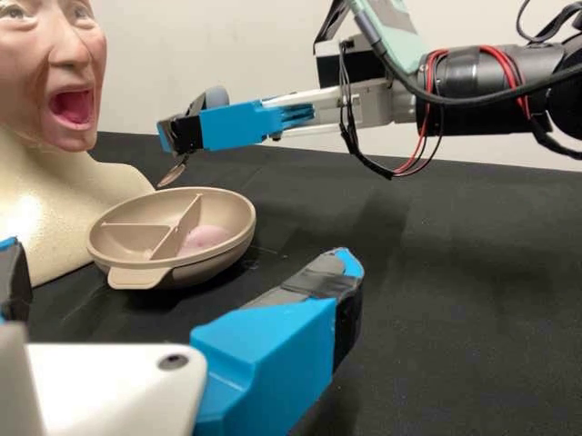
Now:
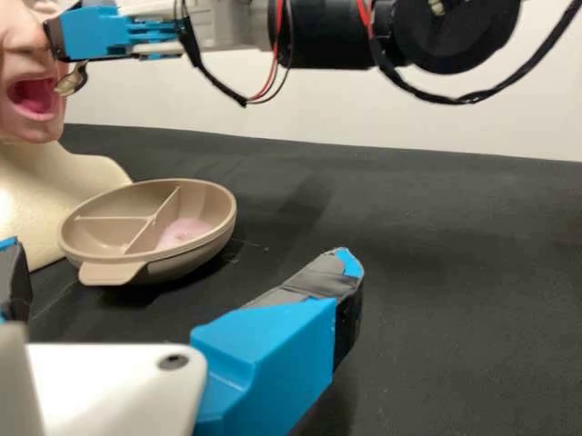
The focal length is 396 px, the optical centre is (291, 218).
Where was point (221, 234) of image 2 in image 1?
[241, 242]
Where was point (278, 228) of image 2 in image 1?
[296, 236]
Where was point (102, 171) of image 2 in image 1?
[127, 179]
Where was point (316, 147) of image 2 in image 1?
[334, 157]
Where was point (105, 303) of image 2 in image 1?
[132, 307]
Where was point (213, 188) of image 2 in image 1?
[233, 197]
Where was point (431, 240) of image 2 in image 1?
[448, 250]
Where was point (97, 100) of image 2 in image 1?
[122, 110]
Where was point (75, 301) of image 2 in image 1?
[103, 304]
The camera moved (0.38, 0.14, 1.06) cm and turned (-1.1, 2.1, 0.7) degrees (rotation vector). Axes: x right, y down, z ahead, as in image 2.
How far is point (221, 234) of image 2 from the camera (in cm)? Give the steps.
Same point in image 1: (241, 242)
Lens distortion: small
Corrected for the turn = (241, 242) rotated by (1.1, -2.1, -0.7) degrees = (226, 235)
Disparity in x = 226 − 221 = 5 px, too small to triangulate
Depth by eye ≈ 37.9 cm
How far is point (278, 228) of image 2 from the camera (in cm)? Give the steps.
Same point in image 1: (296, 236)
Lens distortion: small
Corrected for the turn = (296, 236) rotated by (1.1, -2.1, -0.7) degrees = (282, 228)
Disparity in x = 282 − 278 = 4 px, too small to triangulate
Depth by eye ≈ 45.7 cm
